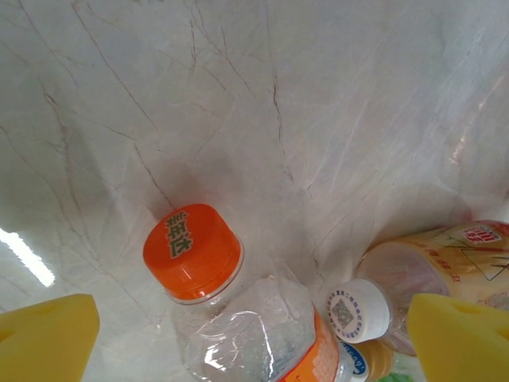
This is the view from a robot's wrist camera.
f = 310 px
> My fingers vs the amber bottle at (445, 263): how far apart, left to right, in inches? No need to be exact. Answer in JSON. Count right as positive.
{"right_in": 4}
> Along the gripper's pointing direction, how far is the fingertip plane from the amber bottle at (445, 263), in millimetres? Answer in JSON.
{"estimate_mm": 67}
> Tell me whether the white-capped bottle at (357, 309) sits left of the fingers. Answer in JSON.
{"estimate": false}
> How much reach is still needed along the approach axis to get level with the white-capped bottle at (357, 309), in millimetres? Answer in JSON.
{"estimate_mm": 44}
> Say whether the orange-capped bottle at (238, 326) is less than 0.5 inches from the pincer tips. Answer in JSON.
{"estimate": false}
